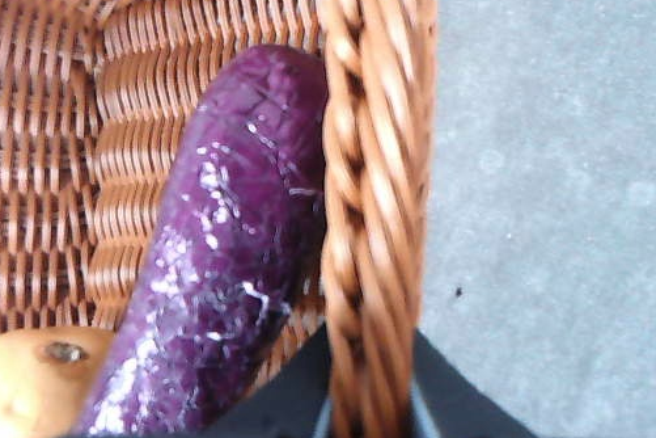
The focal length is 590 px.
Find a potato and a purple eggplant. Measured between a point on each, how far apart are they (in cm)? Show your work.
Potato: at (16, 394), depth ≈ 16.9 cm
Purple eggplant: at (240, 227), depth ≈ 13.8 cm
Gap in the image plane ≈ 8.6 cm
Depth gap = 16.9 - 13.8 = 3.1 cm
Total distance = √(gap in the image plane² + depth gap²) = √(8.6² + 3.1²) = 9.1 cm
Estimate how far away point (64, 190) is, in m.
0.253
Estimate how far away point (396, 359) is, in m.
0.095
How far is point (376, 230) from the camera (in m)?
0.096
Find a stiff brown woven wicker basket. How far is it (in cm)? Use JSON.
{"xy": [97, 11], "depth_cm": 25.0}
